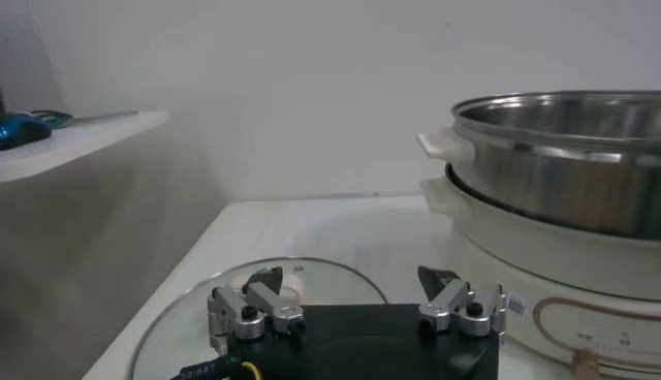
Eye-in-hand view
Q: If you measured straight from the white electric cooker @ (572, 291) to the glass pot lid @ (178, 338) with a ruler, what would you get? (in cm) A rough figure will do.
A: distance from the white electric cooker @ (572, 291) to the glass pot lid @ (178, 338) is roughly 39 cm
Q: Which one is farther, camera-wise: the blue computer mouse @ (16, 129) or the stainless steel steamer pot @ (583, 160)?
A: As for the blue computer mouse @ (16, 129) and the stainless steel steamer pot @ (583, 160), the farther away is the blue computer mouse.
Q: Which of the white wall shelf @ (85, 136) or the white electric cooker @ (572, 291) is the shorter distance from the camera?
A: In this photo, of the white wall shelf @ (85, 136) and the white electric cooker @ (572, 291), the one closer to the camera is the white electric cooker.
